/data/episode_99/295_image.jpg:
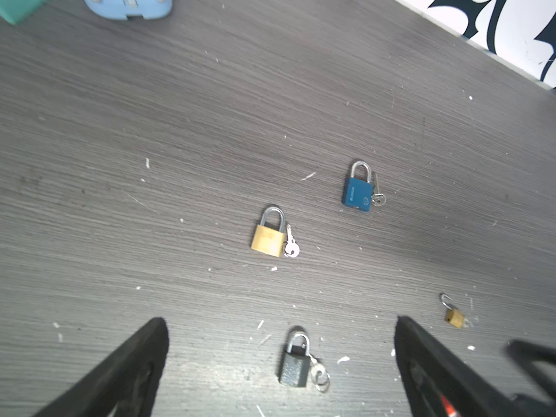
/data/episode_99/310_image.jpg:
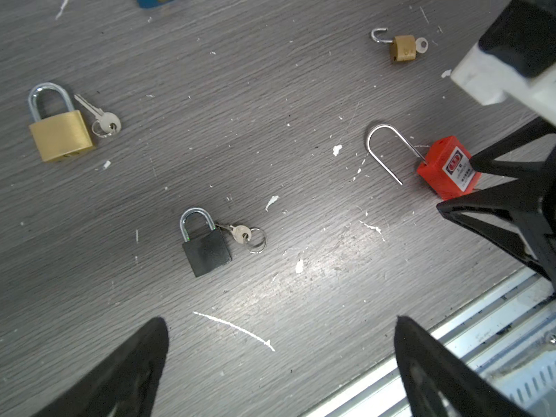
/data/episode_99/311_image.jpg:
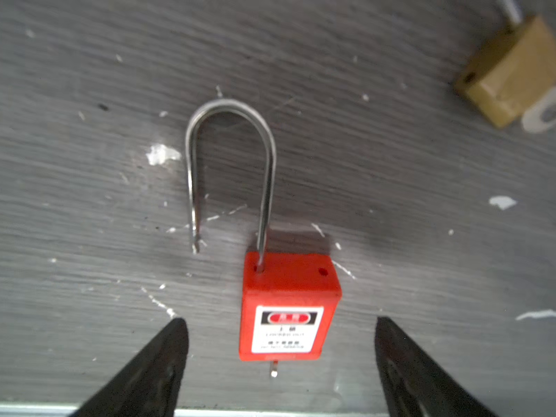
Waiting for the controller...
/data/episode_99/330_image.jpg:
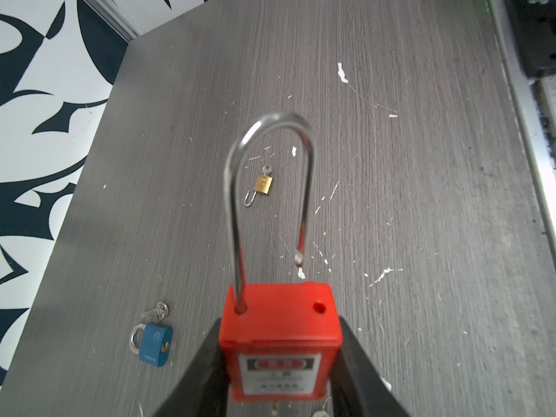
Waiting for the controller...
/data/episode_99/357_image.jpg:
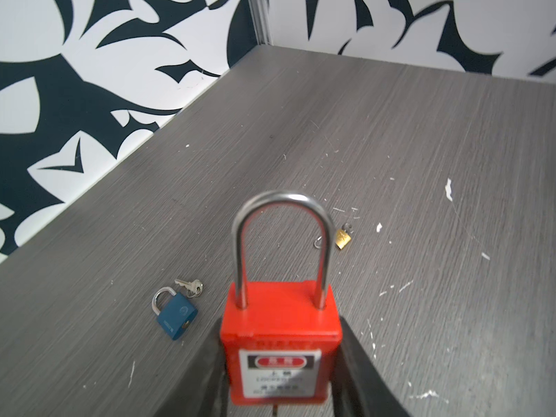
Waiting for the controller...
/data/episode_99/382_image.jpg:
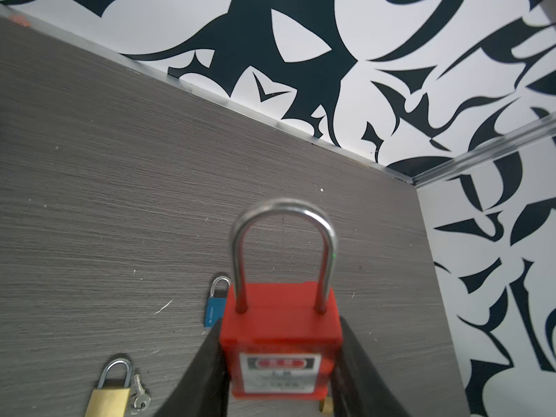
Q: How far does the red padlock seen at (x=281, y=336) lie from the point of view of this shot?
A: ~7.4 cm.
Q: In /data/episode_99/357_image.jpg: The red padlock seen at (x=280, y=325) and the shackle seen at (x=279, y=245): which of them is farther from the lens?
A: The shackle.
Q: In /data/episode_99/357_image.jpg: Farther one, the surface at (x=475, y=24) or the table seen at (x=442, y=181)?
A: The surface at (x=475, y=24).
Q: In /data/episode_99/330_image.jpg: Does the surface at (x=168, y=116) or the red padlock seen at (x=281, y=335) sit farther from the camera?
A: The surface at (x=168, y=116).
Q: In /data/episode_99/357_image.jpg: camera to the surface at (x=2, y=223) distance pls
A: ~41.5 cm.
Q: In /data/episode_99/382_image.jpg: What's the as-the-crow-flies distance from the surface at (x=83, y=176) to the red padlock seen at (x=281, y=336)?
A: ~34.9 cm.
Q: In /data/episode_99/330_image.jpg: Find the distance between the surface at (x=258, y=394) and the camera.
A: ~9.2 cm.
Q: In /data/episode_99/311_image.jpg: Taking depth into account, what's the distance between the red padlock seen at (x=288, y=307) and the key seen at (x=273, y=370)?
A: ~8.6 cm.
